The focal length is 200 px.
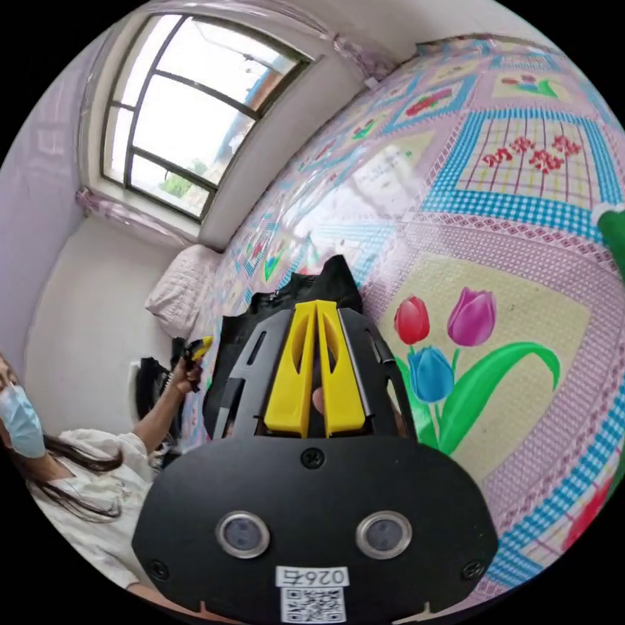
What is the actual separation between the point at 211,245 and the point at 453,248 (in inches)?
114.31

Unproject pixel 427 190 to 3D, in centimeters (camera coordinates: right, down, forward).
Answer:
(18.7, -19.8, 25.3)

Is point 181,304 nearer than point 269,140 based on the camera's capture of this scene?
No

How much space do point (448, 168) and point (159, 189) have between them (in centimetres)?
315.9

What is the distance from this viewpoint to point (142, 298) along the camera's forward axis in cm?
222.8

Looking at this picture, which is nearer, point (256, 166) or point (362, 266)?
point (362, 266)

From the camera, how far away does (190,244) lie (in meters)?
2.44

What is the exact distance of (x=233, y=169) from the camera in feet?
5.06

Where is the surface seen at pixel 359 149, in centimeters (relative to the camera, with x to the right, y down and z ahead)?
(15.4, -54.2, 51.2)

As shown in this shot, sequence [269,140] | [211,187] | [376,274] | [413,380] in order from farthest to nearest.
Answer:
[211,187] > [269,140] > [376,274] > [413,380]

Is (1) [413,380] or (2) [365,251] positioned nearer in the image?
(1) [413,380]

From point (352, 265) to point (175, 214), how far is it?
119.47 inches

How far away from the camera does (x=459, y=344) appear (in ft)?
0.54

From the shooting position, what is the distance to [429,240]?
0.23 metres

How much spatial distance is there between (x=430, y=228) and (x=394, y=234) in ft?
0.21

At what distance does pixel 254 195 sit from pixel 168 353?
236.3cm

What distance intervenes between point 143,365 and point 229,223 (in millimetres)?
1821

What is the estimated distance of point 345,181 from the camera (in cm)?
50.0

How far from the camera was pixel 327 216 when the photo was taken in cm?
50.3

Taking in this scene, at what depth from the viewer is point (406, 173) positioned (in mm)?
305

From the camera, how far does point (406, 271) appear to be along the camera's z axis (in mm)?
250

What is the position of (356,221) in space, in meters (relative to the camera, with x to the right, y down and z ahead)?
(0.093, -0.193, 0.384)

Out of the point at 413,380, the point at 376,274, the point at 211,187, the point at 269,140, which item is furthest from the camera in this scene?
the point at 211,187
